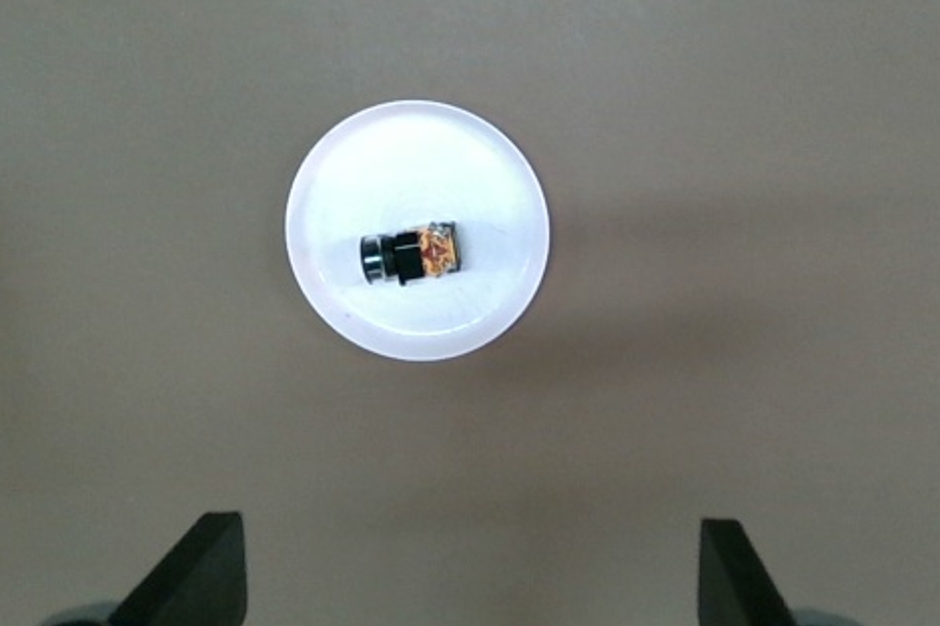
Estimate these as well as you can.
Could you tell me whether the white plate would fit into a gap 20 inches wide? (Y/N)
Y
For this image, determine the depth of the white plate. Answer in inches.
21.4
